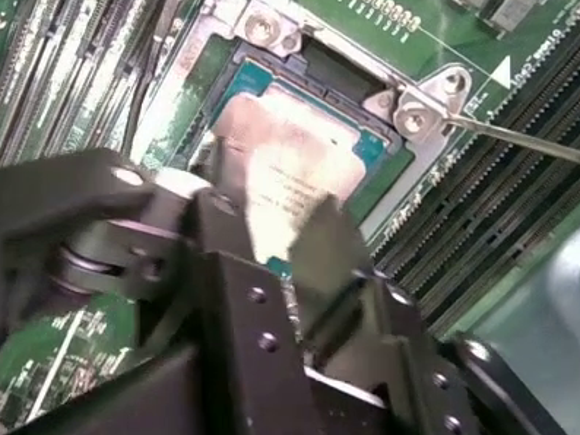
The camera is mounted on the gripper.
<question>From the camera, how far is pixel [550, 314]? [cm] Digits only.</question>
<answer>18.1</answer>
<question>Next: pixel [360, 273] or pixel [57, 132], which is closer to the camera?</question>
<answer>pixel [360, 273]</answer>
<question>How far is pixel [94, 95] from where the picture was taken? [cm] Digits only.</question>
<answer>15.0</answer>
<question>Pixel [365, 145] — depth? [cm] Digits only.</question>
<answer>16.0</answer>
<question>how far away is pixel [569, 332] from the camera in this shot
[cm] Digits only.</question>
<answer>17.3</answer>
